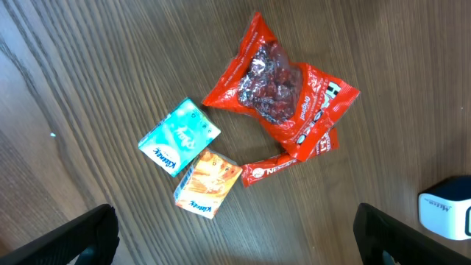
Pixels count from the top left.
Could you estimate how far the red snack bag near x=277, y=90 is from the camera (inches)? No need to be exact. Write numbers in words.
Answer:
Ten inches.
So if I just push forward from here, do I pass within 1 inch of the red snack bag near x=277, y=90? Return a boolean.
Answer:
False
